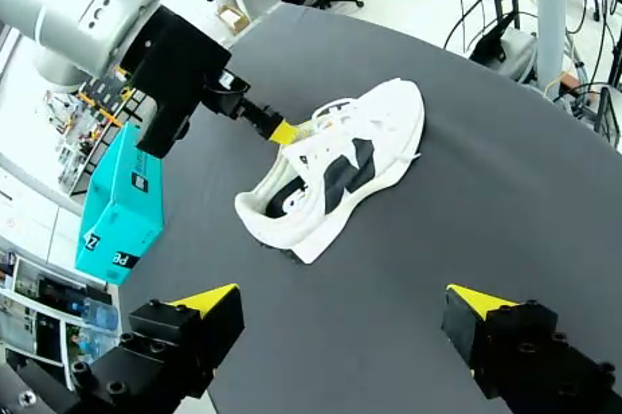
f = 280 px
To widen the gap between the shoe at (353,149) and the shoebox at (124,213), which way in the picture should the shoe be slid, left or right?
Right
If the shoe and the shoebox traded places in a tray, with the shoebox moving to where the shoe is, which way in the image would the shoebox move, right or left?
Right
